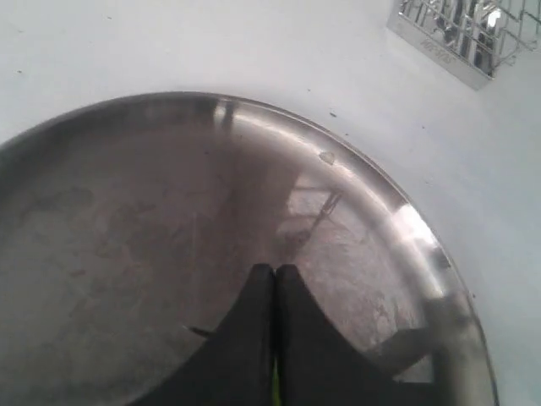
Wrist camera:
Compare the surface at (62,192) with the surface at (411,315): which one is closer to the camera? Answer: the surface at (62,192)
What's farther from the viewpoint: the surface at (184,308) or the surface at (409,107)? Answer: the surface at (409,107)
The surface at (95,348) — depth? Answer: 0.157m
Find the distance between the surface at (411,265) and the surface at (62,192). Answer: 0.185m
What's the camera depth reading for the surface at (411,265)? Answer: 0.240m
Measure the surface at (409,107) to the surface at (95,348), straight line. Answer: 0.259m
